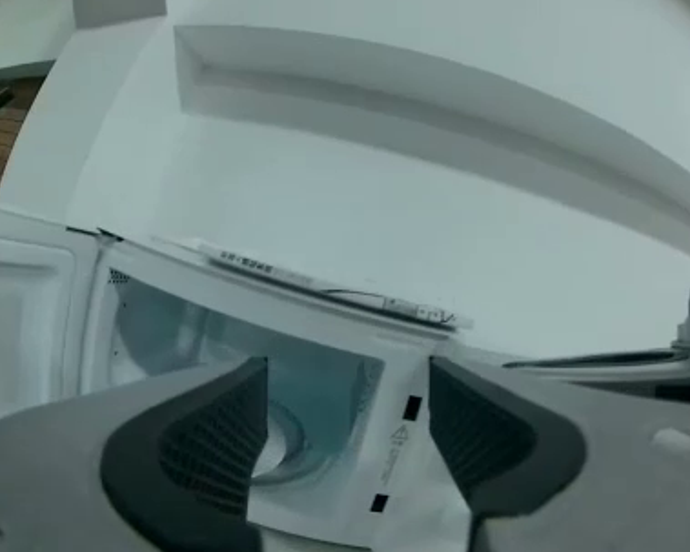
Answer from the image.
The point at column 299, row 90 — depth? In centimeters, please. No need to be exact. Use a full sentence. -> The point at column 299, row 90 appears at a camera distance of 56 cm.
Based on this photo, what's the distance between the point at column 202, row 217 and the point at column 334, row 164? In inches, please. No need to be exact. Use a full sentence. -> A string stretched from the point at column 202, row 217 to the point at column 334, row 164 would measure 12 in.
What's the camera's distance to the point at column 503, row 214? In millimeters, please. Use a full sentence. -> The z-distance from the camera to the point at column 503, row 214 is 540 mm.
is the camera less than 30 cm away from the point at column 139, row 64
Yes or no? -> no
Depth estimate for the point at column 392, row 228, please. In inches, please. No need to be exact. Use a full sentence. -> Measured from the camera, the point at column 392, row 228 is 22 in away.
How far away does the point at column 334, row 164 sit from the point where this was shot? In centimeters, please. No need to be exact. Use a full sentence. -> The estimated depth of the point at column 334, row 164 from the camera is 56 cm.
